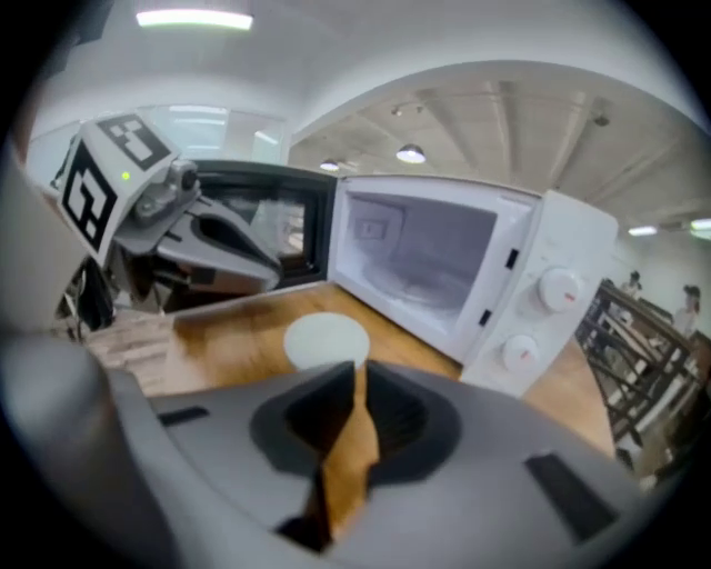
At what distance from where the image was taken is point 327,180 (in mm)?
298

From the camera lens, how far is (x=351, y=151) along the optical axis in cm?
412.4

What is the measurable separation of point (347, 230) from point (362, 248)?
103 millimetres

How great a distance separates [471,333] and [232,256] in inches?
10.94

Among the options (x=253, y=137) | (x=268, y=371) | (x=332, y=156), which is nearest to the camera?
(x=268, y=371)

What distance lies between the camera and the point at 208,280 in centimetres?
8.8

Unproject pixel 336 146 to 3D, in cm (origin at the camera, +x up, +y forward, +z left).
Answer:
(368.9, 388.6, 65.7)

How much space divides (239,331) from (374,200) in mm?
393

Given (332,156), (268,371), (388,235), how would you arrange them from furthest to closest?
(332,156) → (388,235) → (268,371)

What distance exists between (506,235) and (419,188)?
0.129 m

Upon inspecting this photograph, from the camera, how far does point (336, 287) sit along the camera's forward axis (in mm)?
402

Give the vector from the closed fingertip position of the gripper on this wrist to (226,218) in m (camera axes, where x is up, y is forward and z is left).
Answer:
(0.115, 0.031, 0.129)

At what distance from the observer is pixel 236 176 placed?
19.2 cm

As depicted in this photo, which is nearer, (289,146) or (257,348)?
(257,348)

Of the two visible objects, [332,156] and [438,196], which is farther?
[332,156]

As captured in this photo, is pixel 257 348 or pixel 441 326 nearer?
pixel 257 348

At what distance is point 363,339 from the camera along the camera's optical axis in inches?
7.95

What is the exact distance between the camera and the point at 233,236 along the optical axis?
0.490ft

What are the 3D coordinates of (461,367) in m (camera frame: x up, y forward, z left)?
(-0.140, 0.223, -0.161)

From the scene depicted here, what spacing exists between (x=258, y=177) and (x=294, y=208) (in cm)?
8.7

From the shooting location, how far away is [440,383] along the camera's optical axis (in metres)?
0.067

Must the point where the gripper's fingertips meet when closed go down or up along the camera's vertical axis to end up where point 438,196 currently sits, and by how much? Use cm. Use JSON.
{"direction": "up", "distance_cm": 16.4}

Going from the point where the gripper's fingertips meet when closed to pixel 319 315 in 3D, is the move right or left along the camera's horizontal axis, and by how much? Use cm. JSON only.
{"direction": "left", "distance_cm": 4.9}

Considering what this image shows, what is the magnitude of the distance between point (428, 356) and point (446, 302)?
0.399 ft

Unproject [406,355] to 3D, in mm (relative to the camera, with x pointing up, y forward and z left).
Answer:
(-118, 243, -72)

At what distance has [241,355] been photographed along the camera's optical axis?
189mm

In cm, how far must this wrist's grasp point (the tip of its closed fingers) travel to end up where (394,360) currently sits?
15.3
